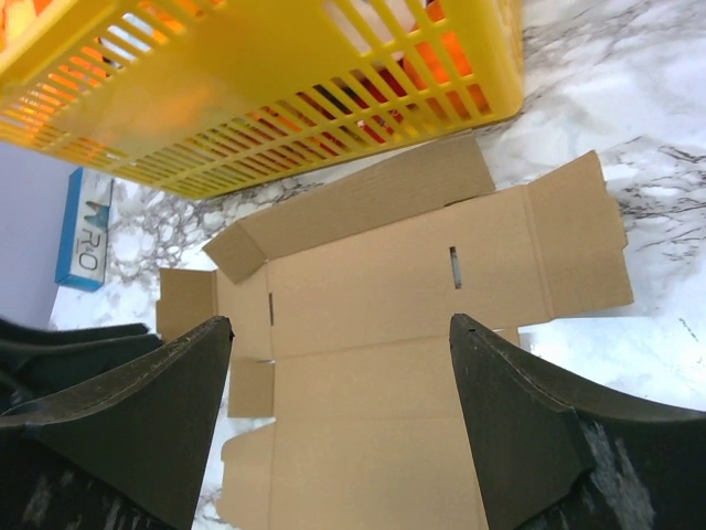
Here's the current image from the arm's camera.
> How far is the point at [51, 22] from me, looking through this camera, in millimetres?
213 mm
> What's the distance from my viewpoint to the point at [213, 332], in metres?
0.130 m
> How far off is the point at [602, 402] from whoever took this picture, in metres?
0.073 m
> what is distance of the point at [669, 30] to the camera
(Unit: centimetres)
26.8 cm
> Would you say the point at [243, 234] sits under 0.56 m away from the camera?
yep
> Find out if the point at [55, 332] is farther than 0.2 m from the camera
yep
